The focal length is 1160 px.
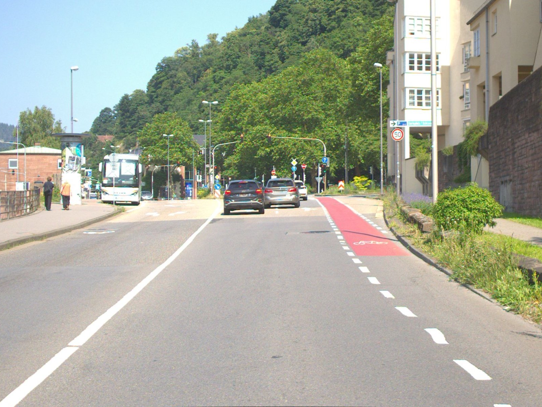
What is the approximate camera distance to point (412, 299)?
1520 centimetres

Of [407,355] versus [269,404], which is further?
[407,355]

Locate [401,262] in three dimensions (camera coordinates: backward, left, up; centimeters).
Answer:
(-2155, -242, -107)

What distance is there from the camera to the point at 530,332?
39.8ft

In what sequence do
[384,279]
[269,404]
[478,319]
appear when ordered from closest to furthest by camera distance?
1. [269,404]
2. [478,319]
3. [384,279]

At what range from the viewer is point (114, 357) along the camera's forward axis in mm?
10121

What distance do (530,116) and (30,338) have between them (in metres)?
26.9

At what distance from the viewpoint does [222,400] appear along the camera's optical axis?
27.0ft

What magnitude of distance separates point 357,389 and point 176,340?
2973 mm

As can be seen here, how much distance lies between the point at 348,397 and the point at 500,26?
4920cm

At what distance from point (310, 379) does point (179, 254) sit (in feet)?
51.0

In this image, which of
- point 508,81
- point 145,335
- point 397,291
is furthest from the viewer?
point 508,81

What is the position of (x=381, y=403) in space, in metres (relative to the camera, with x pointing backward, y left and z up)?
(-8.13, -0.78, -1.39)

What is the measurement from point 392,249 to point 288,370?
50.7ft

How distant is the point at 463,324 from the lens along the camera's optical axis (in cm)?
1290

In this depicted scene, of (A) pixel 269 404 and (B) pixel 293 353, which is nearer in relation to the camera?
(A) pixel 269 404

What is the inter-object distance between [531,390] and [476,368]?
97 centimetres

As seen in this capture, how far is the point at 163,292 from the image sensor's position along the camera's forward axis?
16004 mm

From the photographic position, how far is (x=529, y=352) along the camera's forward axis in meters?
10.7

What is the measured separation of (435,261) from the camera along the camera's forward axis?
21.3m

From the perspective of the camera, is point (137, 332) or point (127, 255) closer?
point (137, 332)

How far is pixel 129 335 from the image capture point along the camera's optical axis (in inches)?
454

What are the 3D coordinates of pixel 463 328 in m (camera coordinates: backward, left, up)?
(-12.56, -2.08, -1.34)
